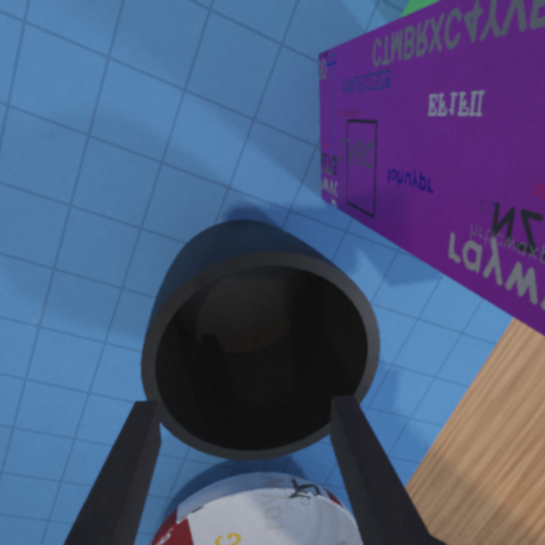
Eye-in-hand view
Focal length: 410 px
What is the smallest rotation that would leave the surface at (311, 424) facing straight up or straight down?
roughly 89 deg
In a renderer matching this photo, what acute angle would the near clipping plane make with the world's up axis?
roughly 66 deg
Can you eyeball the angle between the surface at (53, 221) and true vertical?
roughly 90 deg
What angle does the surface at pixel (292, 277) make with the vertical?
roughly 90 deg
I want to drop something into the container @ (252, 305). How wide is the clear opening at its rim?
roughly 70mm
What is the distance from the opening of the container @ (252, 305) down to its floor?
roughly 57mm
